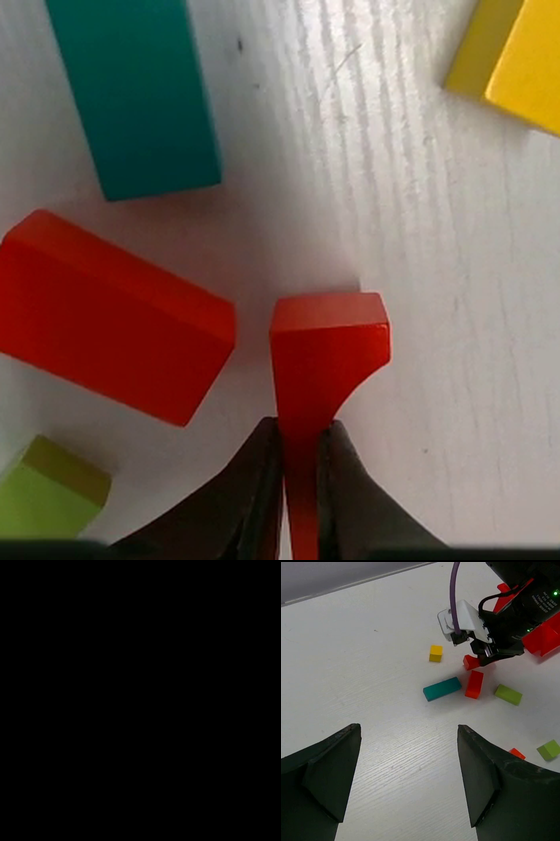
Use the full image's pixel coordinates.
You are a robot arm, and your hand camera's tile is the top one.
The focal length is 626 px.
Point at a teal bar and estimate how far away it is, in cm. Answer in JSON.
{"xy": [129, 75], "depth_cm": 12.0}
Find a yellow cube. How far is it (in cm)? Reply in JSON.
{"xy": [546, 52], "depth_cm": 11.7}
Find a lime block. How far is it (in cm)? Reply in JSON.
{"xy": [36, 489], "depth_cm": 15.9}
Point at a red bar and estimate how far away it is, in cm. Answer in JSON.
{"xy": [99, 317], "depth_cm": 12.9}
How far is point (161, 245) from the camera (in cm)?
14.7
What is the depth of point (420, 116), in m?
0.142
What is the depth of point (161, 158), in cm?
12.7
